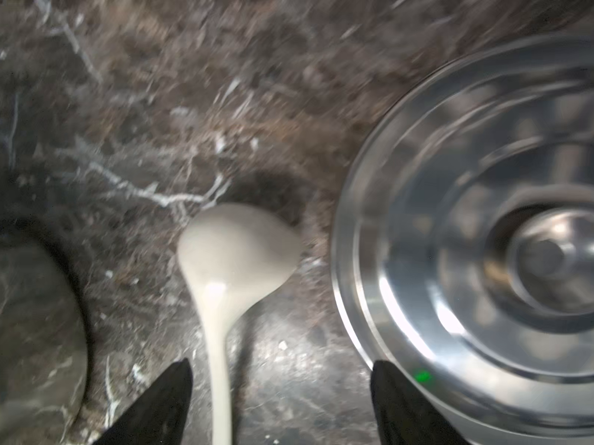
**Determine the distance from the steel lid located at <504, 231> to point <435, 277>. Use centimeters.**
Straight line: 4.8 centimeters.

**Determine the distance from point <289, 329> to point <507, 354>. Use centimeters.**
Straight line: 14.9 centimeters.

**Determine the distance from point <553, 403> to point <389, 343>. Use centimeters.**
Straight line: 10.5 centimeters.

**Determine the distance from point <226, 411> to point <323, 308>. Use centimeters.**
Straight line: 12.0 centimeters.

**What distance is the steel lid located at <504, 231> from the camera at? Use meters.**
0.168 meters.

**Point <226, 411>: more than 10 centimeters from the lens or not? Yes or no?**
Yes.

